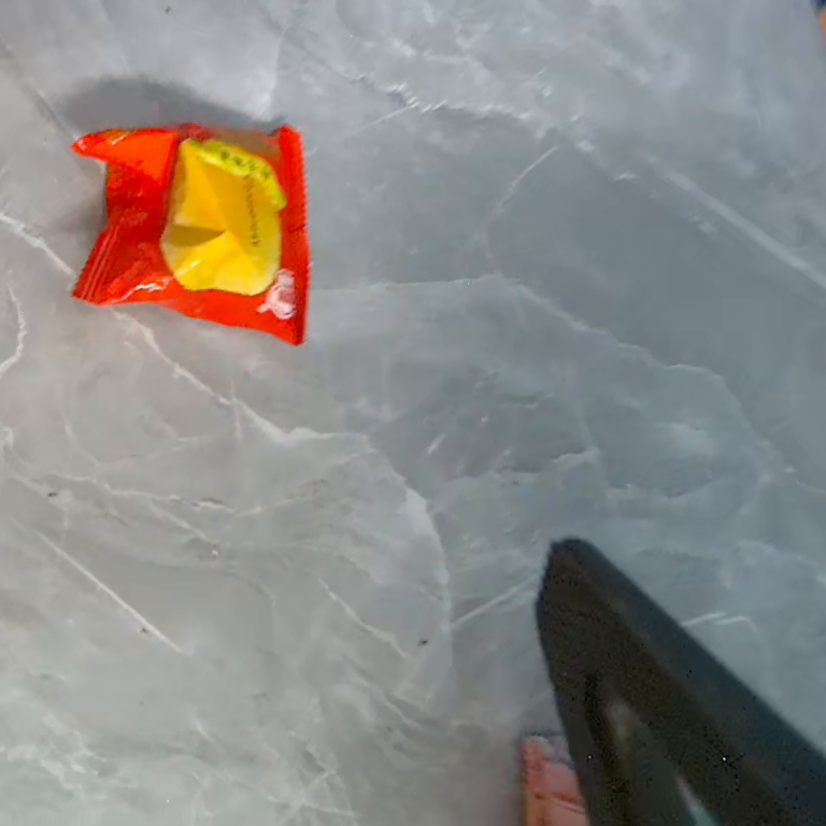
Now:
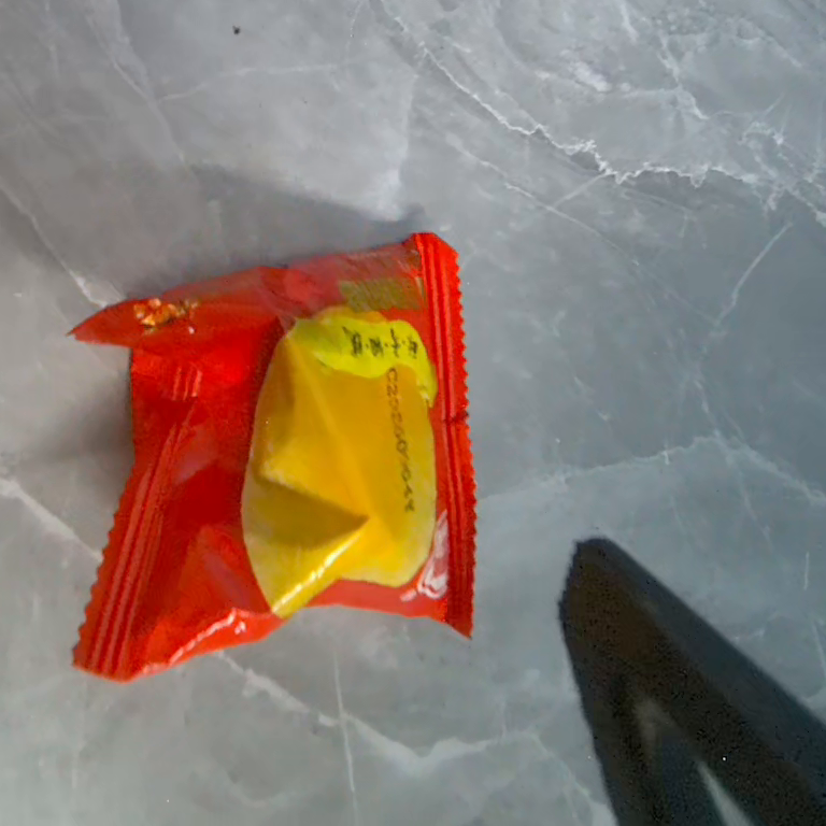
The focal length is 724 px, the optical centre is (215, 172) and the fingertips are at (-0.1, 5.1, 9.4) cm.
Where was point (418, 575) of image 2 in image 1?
[267, 293]
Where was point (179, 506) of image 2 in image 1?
[128, 236]
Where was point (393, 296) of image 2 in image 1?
[256, 147]
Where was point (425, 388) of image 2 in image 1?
[275, 199]
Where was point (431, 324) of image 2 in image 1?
[284, 171]
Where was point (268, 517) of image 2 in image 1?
[173, 238]
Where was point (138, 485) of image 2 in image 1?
[107, 232]
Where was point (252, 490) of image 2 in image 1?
[167, 230]
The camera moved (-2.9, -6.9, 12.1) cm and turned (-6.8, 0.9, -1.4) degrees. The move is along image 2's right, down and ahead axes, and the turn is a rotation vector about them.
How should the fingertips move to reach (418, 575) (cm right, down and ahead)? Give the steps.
Match in image 1: (267, 293)
Lens distortion: small
With the camera's turn undone = (267, 293) rotated by (6.8, -0.9, 1.4) degrees = (253, 207)
Shift in y = 207 - 575 = -368 px
Pixels from centre = 207 - 172 = 35 px
Depth = (focal length * move down - pixels from centre * move ahead) / shift = (724 * (-6.9) - 35 * 12.1) / (-368) = (-4995.6 - 423.5) / (-368) = -5419.1 / (-368) = 14.7 cm
Right of the camera ≈ 4.1 cm
Down from the camera ≈ 7.7 cm
From the fingertips = (right, down, depth) - fingertips = (4.1, 7.7, 14.7) - (-0.1, 5.1, 9.4) = (4.2, 2.6, 5.3) cm
Between the fingers? no
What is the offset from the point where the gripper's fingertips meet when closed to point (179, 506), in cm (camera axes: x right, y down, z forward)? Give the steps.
Match in image 1: (128, 236)
Lens distortion: small
With the camera's turn undone = (128, 236) rotated by (6.8, -0.9, 1.4) degrees = (116, 148)
Shift in y = 148 - 506 = -358 px
Pixels from centre = 148 - 172 = -24 px
Depth = (focal length * move down - pixels from centre * move ahead) / shift = (724 * (-6.9) - (-24) * 12.1) / (-358) = (-4995.6 - (-290.4)) / (-358) = -4705.2 / (-358) = 13.1 cm
Right of the camera ≈ -0.7 cm
Down from the camera ≈ 5.7 cm
From the fingertips = (right, down, depth) - fingertips = (-0.7, 5.7, 13.1) - (-0.1, 5.1, 9.4) = (-0.6, 0.6, 3.7) cm
Between the fingers? no
